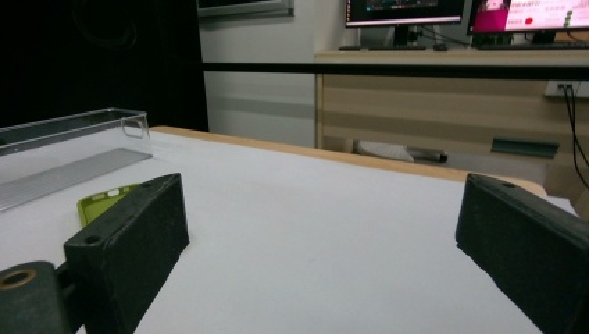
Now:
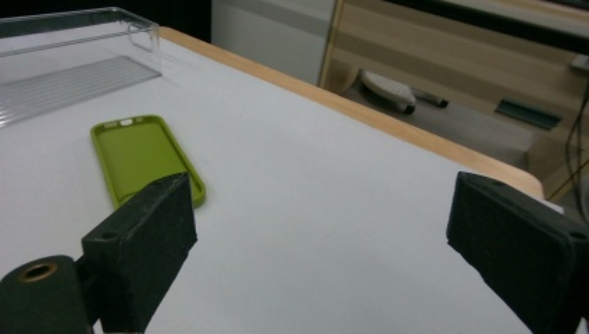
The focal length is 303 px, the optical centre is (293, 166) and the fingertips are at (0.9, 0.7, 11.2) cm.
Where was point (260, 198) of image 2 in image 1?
[244, 236]
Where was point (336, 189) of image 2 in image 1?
[325, 219]
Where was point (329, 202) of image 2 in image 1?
[318, 230]
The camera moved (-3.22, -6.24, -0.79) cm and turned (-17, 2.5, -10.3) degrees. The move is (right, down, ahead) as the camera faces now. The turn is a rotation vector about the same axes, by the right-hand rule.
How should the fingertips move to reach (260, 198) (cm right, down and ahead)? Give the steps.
Match in image 1: (244, 236)
Lens distortion: small
With the camera's turn undone = (244, 236) rotated by (17, -2.5, 10.3) degrees = (228, 135)
Disparity in y = 135 - 198 = -63 px
Pixels from centre = 135 - 166 = -31 px
Depth = (focal length * move down - pixels from centre * move ahead) / disparity = (303 * (-6.24) - (-31) * (-0.79)) / (-63) = (-1890.72 - 24.49) / (-63) = -1915.21 / (-63) = 30.4 cm
Right of the camera = (x - centre x) * depth / focal length = (260 - 293) * 30.4 / 303 = -3.3 cm
Down from the camera = (y - centre y) * depth / focal length = (198 - 166) * 30.4 / 303 = 3.2 cm
Offset = (right, down, depth) - fingertips = (-3.3, 3.2, 30.4) - (0.9, 0.7, 11.2) = (-4.2, 2.5, 19.2) cm
Between the fingers? no
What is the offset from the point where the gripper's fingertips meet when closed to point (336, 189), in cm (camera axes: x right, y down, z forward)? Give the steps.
Match in image 1: (325, 219)
Lens distortion: small
With the camera's turn undone = (325, 219) rotated by (17, -2.5, 10.3) degrees = (310, 132)
Disparity in y = 132 - 189 = -57 px
Pixels from centre = 132 - 166 = -34 px
Depth = (focal length * move down - pixels from centre * move ahead) / disparity = (303 * (-6.24) - (-34) * (-0.79)) / (-57) = (-1890.72 - 26.86) / (-57) = -1917.58 / (-57) = 33.6 cm
Right of the camera = (x - centre x) * depth / focal length = (336 - 293) * 33.6 / 303 = 4.8 cm
Down from the camera = (y - centre y) * depth / focal length = (189 - 166) * 33.6 / 303 = 2.6 cm
Offset = (right, down, depth) - fingertips = (4.8, 2.6, 33.6) - (0.9, 0.7, 11.2) = (3.9, 1.9, 22.4) cm
Between the fingers? no
